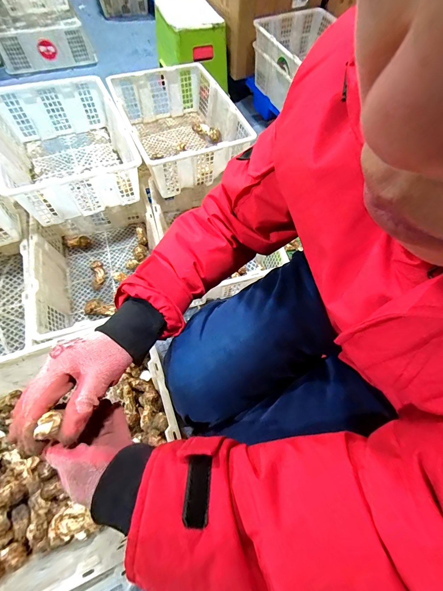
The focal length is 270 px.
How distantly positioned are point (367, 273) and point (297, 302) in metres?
0.19

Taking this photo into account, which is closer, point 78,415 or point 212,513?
point 212,513

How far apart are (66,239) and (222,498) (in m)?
0.98

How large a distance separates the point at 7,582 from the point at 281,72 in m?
1.56

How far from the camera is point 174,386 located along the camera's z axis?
345 mm

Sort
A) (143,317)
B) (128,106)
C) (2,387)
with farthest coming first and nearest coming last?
(128,106)
(2,387)
(143,317)

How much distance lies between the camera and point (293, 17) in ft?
3.61

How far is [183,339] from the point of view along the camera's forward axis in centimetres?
35.9

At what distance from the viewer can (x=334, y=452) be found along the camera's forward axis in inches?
9.92

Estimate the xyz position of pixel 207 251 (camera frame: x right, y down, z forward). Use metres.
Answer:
(-0.019, -0.064, 0.386)

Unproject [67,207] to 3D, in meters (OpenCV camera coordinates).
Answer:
(-0.432, -0.252, 0.774)

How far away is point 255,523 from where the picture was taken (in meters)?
0.23

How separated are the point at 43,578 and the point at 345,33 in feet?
2.39

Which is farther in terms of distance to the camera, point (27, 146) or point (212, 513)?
point (27, 146)

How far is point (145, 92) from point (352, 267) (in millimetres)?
1096

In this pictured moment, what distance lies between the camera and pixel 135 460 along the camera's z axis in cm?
28.5

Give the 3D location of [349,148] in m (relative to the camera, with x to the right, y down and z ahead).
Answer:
(0.093, -0.108, 0.188)

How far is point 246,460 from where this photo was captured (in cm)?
26.2

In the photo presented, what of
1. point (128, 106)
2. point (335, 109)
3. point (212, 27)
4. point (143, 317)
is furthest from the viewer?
point (212, 27)

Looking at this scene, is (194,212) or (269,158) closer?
(269,158)

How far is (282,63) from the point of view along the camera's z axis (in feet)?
3.34

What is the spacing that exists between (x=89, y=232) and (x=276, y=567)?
3.378 feet

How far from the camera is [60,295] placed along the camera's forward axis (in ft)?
2.90
